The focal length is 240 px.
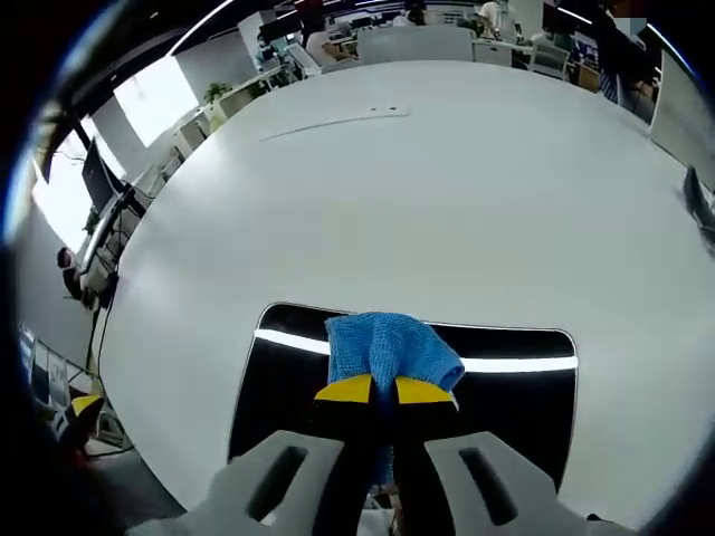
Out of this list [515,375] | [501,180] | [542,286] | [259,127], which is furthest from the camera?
[259,127]

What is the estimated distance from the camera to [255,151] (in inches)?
13.93

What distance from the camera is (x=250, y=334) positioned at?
0.17m

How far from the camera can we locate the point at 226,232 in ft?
0.80

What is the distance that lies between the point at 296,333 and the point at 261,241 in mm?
112

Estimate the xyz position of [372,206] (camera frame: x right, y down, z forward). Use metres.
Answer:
(0.001, -0.062, 0.214)

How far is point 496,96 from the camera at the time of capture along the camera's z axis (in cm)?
34.1

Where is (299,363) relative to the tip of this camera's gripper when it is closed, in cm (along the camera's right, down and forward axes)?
(-6.0, 0.7, 1.9)

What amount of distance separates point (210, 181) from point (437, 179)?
398 mm

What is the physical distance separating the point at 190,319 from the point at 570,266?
0.36 metres

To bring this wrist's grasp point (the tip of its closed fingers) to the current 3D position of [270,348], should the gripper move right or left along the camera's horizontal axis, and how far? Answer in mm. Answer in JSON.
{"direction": "left", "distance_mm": 86}

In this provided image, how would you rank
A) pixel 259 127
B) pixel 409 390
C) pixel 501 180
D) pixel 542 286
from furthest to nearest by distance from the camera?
1. pixel 259 127
2. pixel 501 180
3. pixel 542 286
4. pixel 409 390

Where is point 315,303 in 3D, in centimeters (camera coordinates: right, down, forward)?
(-4.2, 2.3, 17.1)

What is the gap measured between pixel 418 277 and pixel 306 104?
0.54 m

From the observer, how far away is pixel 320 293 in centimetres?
17.5

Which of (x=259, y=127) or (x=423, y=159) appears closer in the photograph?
(x=423, y=159)

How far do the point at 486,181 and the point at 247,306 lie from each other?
257mm

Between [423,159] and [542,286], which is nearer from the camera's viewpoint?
[542,286]

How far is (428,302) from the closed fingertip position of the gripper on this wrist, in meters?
0.05

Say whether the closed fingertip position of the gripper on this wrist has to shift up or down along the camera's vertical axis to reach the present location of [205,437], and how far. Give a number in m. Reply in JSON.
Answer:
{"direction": "down", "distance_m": 0.088}

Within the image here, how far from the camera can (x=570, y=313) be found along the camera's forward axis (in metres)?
0.13

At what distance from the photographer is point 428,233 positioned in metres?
0.19

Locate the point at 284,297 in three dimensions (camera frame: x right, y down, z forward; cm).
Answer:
(-7.0, 2.1, 17.9)

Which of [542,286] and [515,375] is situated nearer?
[515,375]

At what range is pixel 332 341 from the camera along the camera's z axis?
120 mm

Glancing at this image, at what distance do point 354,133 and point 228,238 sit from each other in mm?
227

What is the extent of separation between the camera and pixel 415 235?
18.7 cm
